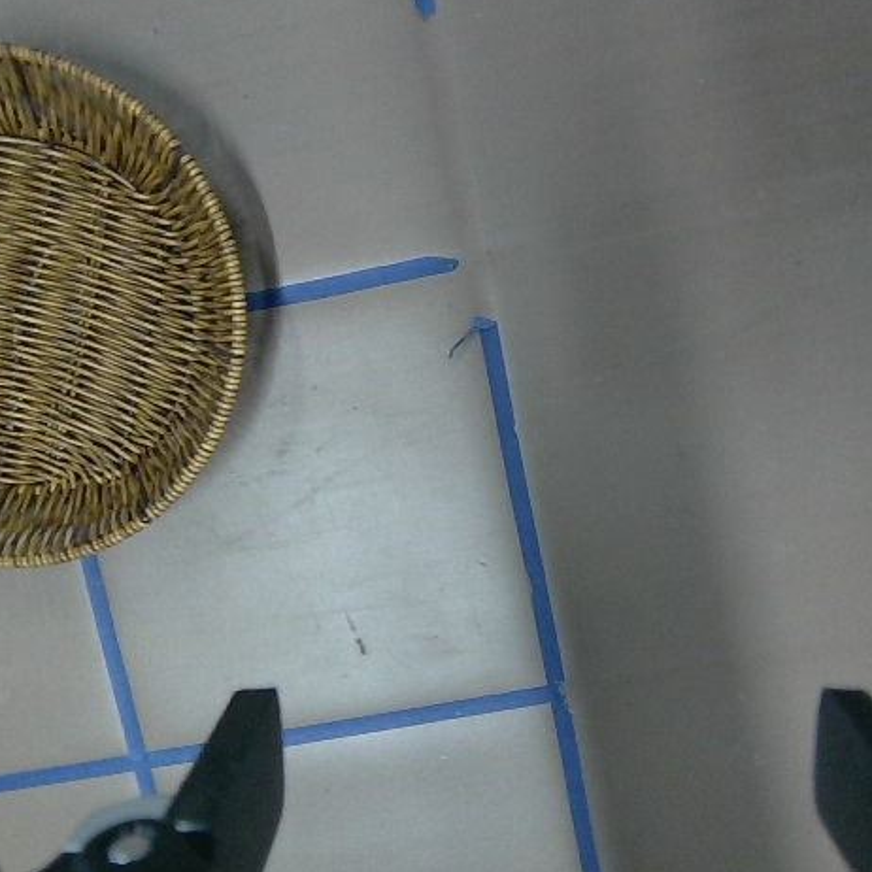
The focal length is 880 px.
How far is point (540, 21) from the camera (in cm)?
43.1
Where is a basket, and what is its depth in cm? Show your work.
Pixel: (27, 204)
Endpoints: (48, 55), (48, 563)
Size in pixels = 563 - 55 = 508 px
Actual size ~ 24.3 cm
Distance from the camera = focal length * actual size / size in pixels = 880 * 24.3 / 508 = 42.1 cm
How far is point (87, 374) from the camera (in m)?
0.46
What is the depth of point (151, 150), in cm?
42.2
